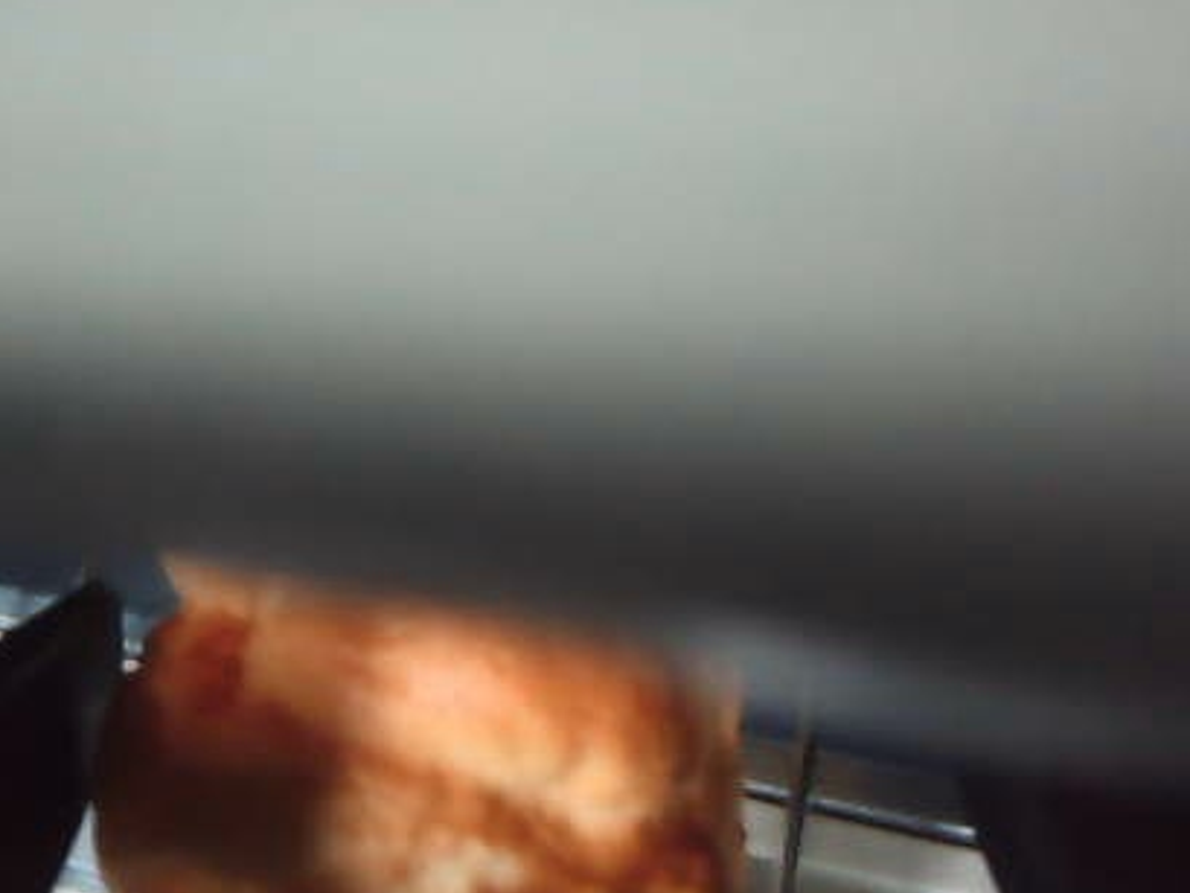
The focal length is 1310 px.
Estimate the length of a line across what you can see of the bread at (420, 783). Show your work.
True span ≈ 5.2 cm
Opposite edges: (94, 783), (740, 783)
Span in the image = 740 - 94 = 646 px
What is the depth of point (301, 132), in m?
0.143
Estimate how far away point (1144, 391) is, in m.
0.115
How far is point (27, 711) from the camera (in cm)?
10.2
